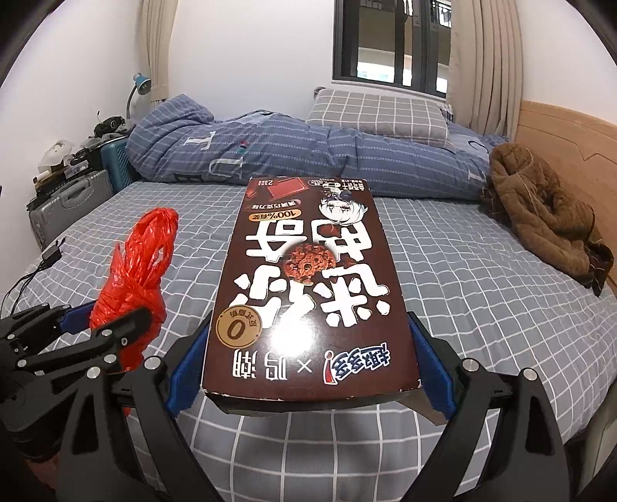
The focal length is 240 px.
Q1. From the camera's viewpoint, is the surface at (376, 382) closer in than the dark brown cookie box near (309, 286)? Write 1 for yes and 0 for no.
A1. 1

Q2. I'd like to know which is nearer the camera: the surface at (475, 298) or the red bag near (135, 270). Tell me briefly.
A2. The red bag near (135, 270).

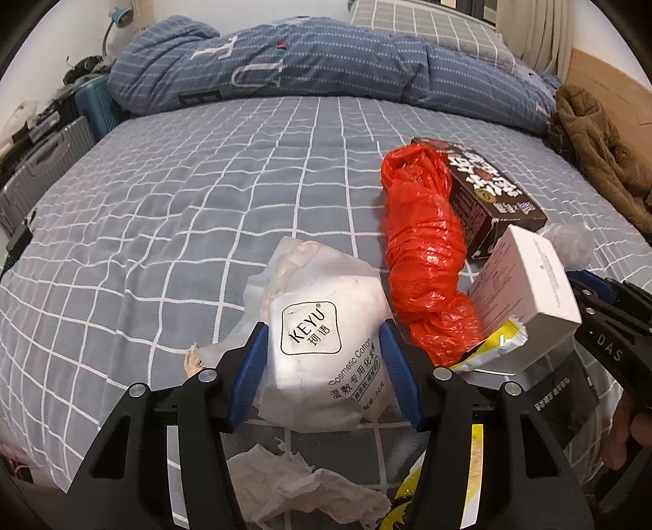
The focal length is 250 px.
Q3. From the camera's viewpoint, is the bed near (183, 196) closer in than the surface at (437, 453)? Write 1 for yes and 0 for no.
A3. 0

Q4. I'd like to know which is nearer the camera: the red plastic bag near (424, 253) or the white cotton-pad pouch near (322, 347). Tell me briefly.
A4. The white cotton-pad pouch.

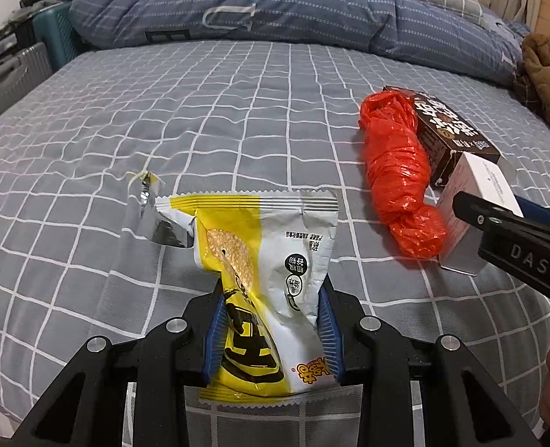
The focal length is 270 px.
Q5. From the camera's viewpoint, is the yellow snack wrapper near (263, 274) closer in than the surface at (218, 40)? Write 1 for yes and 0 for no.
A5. 1

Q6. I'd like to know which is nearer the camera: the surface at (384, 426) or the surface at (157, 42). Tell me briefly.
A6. The surface at (384, 426).

